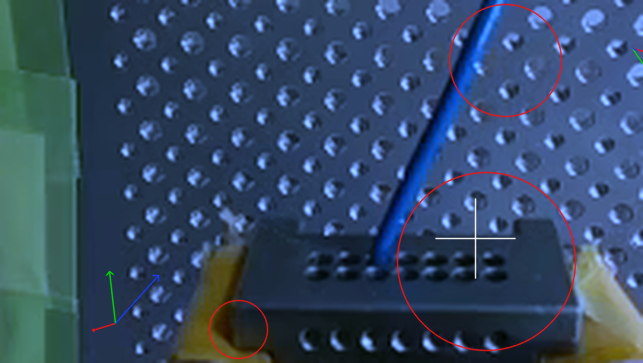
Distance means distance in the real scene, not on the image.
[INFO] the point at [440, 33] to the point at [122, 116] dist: 14 centimeters.
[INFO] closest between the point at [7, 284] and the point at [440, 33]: The point at [440, 33].
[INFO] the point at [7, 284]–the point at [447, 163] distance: 21 centimeters.
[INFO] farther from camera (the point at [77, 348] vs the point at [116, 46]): The point at [77, 348].
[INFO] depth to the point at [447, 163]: 40 centimeters.
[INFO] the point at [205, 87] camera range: 40 centimeters.
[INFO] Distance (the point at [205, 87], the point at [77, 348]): 15 centimeters.
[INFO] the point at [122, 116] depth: 41 centimeters.
